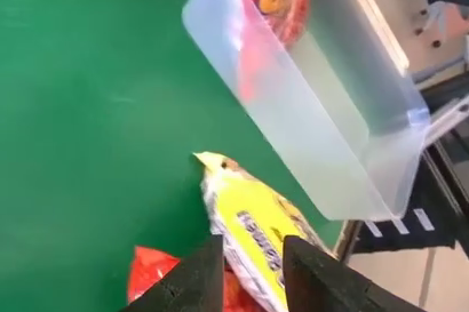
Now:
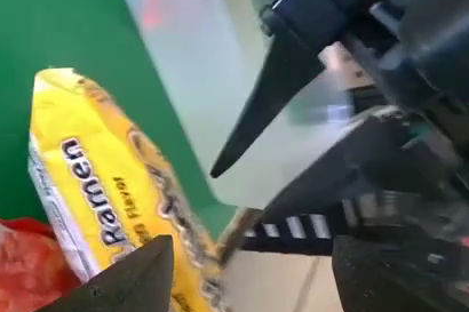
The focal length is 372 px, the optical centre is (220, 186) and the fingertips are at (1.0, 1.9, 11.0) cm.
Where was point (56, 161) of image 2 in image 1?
[234, 224]
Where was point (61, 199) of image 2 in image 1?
[238, 247]
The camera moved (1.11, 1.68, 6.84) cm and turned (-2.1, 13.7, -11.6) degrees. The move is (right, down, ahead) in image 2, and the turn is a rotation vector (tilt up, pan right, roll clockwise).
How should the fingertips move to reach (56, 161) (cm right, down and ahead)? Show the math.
In image 1: (234, 224)
Lens distortion: small
Without the rotation = (234, 224) rotated by (2.1, -13.7, 11.6) degrees = (138, 204)
Parallax in x = 138 - 56 = 82 px
Pixels from centre = 138 - 220 = -82 px
Depth = (focal length × move right - pixels from centre × move ahead) / parallax = (372 × 1.11 - (-82) × 6.84) / 82 = (412.92 - (-560.88)) / 82 = 973.8 / 82 = 11.9 cm
Right of the camera = (x - centre x) × depth / focal length = (56 - 220) × 11.9 / 372 = -5.2 cm
Down from the camera = (y - centre y) × depth / focal length = (161 - 186) × 11.9 / 372 = -0.8 cm
From the fingertips = (right, down, depth) - fingertips = (-5.2, -0.8, 11.9) - (1.0, 1.9, 11.0) = (-6.2, -2.7, 0.9) cm
Between the fingers? no
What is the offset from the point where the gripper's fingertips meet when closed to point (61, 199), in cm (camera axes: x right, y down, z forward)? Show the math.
In image 1: (238, 247)
Lens distortion: small
Without the rotation = (238, 247) rotated by (2.1, -13.7, 11.6) degrees = (137, 228)
Parallax in x = 137 - 61 = 76 px
Pixels from centre = 137 - 220 = -83 px
Depth = (focal length × move right - pixels from centre × move ahead) / parallax = (372 × 1.11 - (-83) × 6.84) / 76 = (412.92 - (-567.72)) / 76 = 980.64 / 76 = 12.9 cm
Right of the camera = (x - centre x) × depth / focal length = (61 - 220) × 12.9 / 372 = -5.5 cm
Down from the camera = (y - centre y) × depth / focal length = (199 - 186) × 12.9 / 372 = 0.5 cm
From the fingertips = (right, down, depth) - fingertips = (-5.5, 0.5, 12.9) - (1.0, 1.9, 11.0) = (-6.5, -1.4, 1.9) cm
Between the fingers? no
